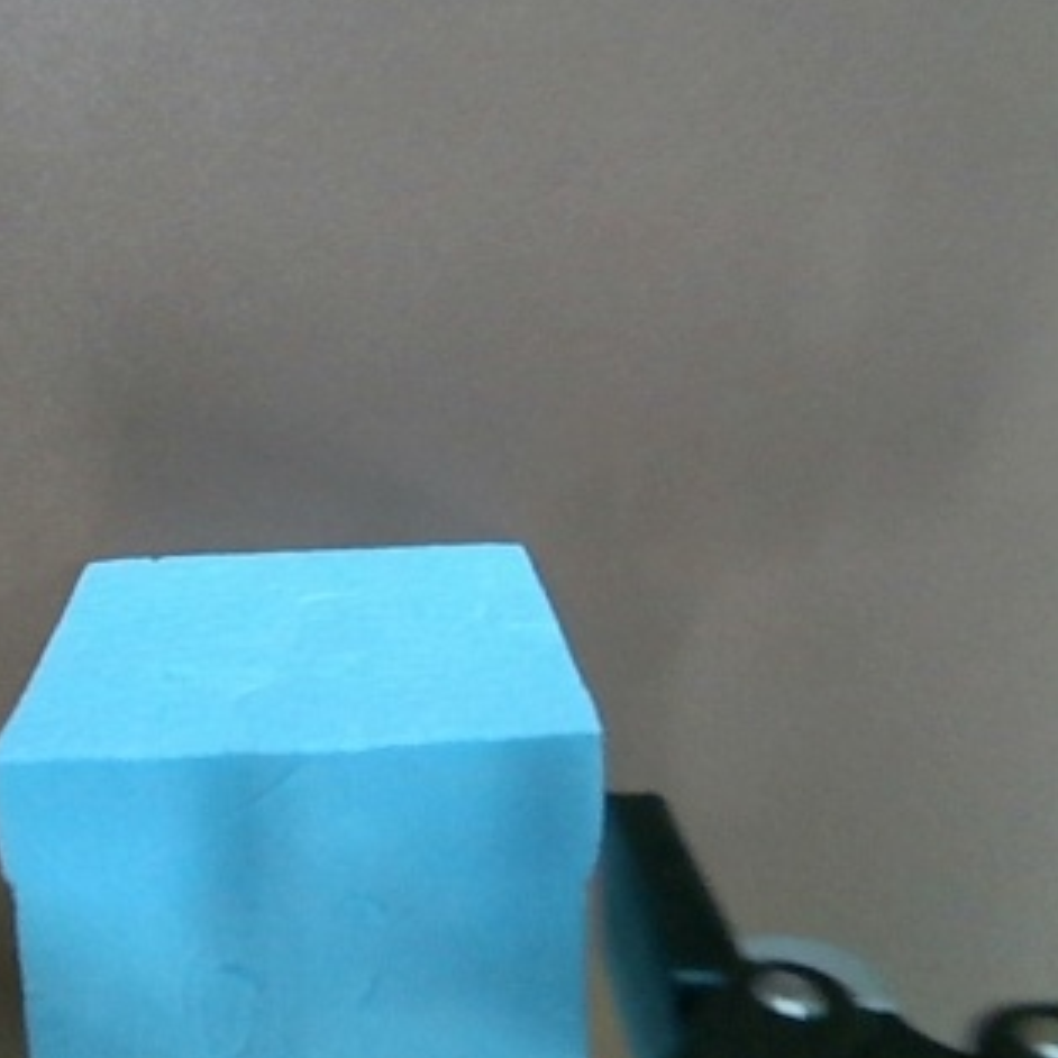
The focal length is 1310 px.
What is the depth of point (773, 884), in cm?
19.2
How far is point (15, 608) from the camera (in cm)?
18.1
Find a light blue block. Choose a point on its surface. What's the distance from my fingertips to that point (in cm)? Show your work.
Where the fingertips would meet: pixel (265, 833), depth ≈ 16.4 cm
Light blue block: pixel (294, 783), depth ≈ 11.9 cm
Ahead = object depth − fingertip depth = 11.9 − 16.4 = -4.5 cm
Right of the fingertips ≈ 0.6 cm
Down from the fingertips ≈ -2.1 cm
Distance = √(ahead² + right² + down²) = √((-4.5)² + 0.6² + (-2.1)²) = 5.0 cm
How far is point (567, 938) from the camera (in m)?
0.120
